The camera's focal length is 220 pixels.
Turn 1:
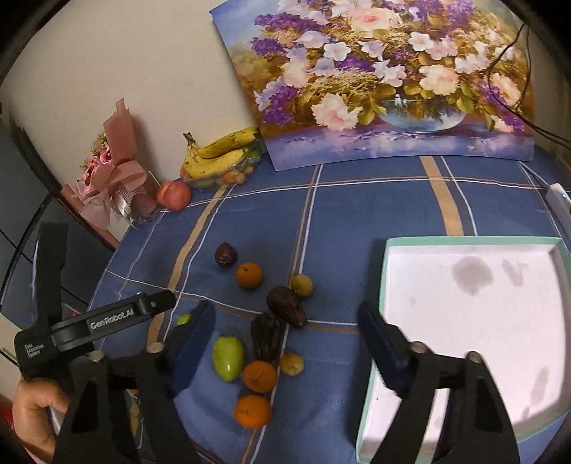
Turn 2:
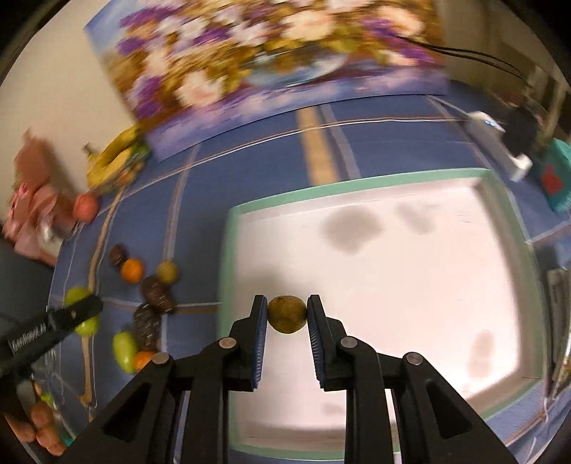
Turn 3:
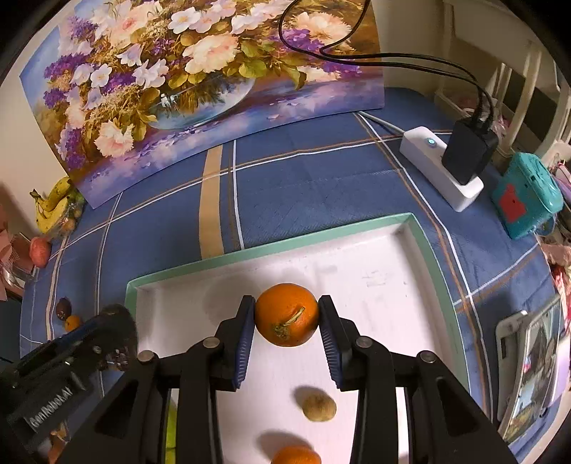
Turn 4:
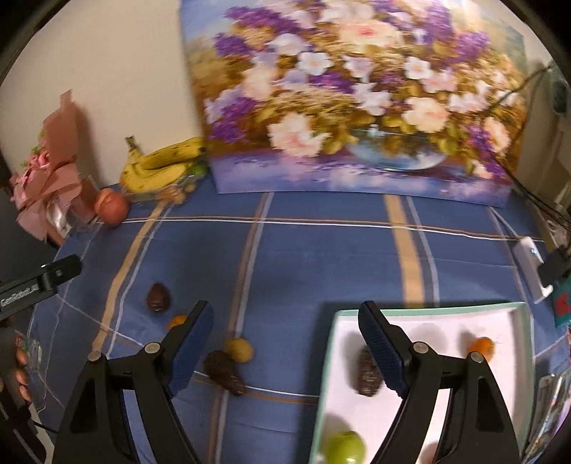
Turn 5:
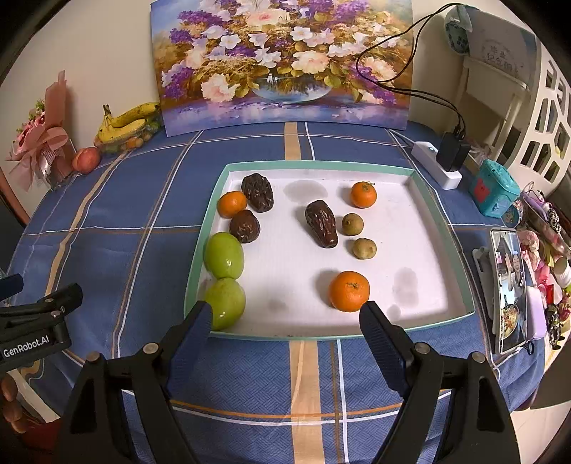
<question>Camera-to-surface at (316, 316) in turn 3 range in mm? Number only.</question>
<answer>106</answer>
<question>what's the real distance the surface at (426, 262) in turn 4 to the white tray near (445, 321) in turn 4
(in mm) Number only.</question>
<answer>83</answer>
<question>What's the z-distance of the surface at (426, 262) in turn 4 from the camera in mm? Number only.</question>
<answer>243</answer>
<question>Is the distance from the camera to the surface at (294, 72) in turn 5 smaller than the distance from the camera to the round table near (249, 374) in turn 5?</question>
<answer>No</answer>
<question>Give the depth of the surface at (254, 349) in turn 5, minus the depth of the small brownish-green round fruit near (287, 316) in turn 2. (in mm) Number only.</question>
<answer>68</answer>
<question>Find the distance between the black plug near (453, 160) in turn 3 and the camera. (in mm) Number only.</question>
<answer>166</answer>
